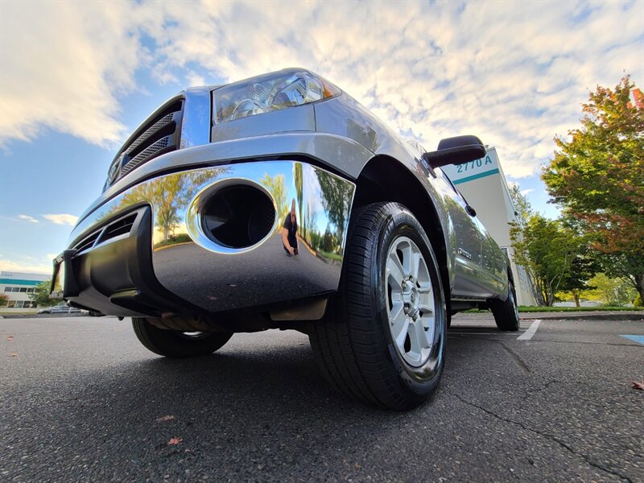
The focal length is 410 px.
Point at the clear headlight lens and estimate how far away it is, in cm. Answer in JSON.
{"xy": [270, 93], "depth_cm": 174.8}
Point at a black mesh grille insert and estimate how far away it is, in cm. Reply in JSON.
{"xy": [150, 139], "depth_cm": 197.5}
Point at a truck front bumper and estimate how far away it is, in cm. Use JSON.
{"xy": [206, 249], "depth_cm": 140.7}
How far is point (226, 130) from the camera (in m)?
1.639
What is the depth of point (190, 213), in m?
1.442
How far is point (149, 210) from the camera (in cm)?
149.5
